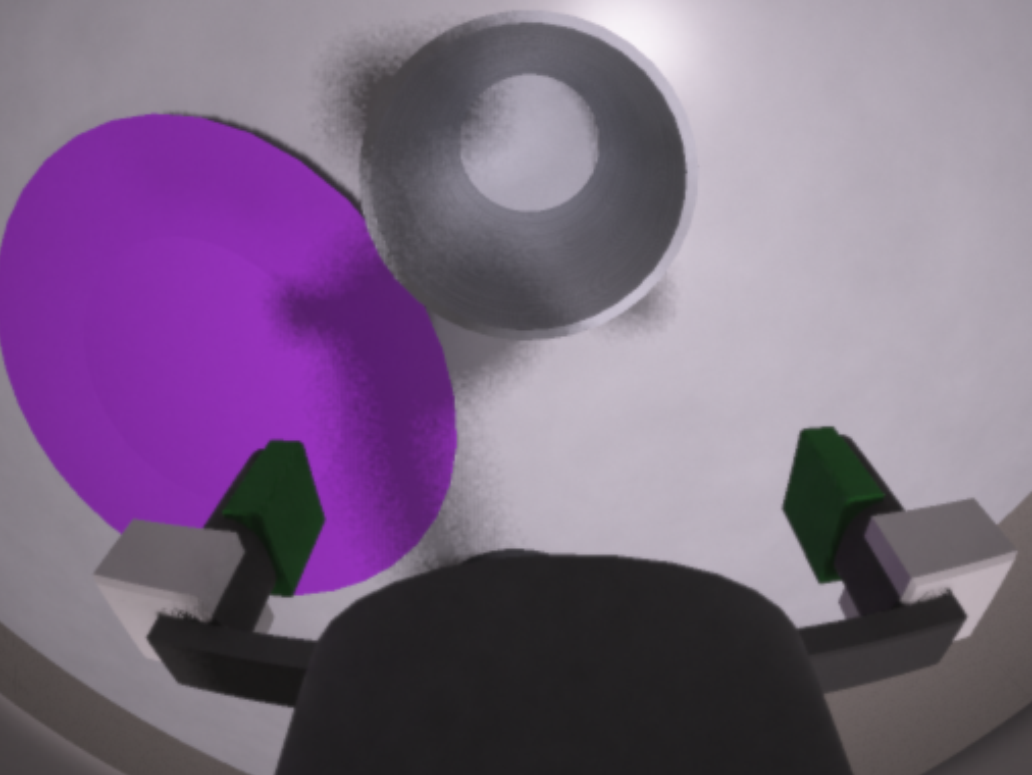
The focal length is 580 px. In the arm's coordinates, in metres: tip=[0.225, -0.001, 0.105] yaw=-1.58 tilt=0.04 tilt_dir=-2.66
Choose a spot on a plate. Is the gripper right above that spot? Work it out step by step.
Plate: pixel (221, 339)
Going straight down, the gripper lands at: (541, 264)
Error right in the image: about -0.150 m
Error up in the image: about -0.026 m
Image right, in the arm's axes = (cos(yaw), sin(yaw)) = (cos(-1.58), sin(-1.58)) = (-0.009, -1.000)
Image up, in the arm's axes = (-sin(yaw), cos(yaw)) = (1.000, -0.009)
Move = error right * image right + error up * image up = -0.150 * (-0.009, -1.000) + (-0.026) * (1.000, -0.009) = (-0.025, 0.150) m
New position = tip + move = (0.225, -0.001) + (-0.025, 0.150) = (0.200, 0.149) m
Length of the move = sqrt((-0.025)^2 + 0.150^2) = 0.152 m
Lined up (within 0.02 m)? 0.152 >= 0.02, so no
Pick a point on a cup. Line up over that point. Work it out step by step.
Cup: pixel (529, 174)
Going straight down, the gripper lands at: (541, 264)
Error right in the image: about -0.003 m
Error up in the image: about 0.038 m
Image right, in the arm's axes = (cos(yaw), sin(yaw)) = (cos(-1.58), sin(-1.58)) = (-0.009, -1.000)
Image up, in the arm's axes = (-sin(yaw), cos(yaw)) = (1.000, -0.009)
Move = error right * image right + error up * image up = -0.003 * (-0.009, -1.000) + 0.038 * (1.000, -0.009) = (0.038, 0.003) m
New position = tip + move = (0.225, -0.001) + (0.038, 0.003) = (0.263, 0.002) m
Length of the move = sqrt(0.038^2 + 0.003^2) = 0.038 m
Lined up already (within 0.02 m)? 0.038 >= 0.02, so no
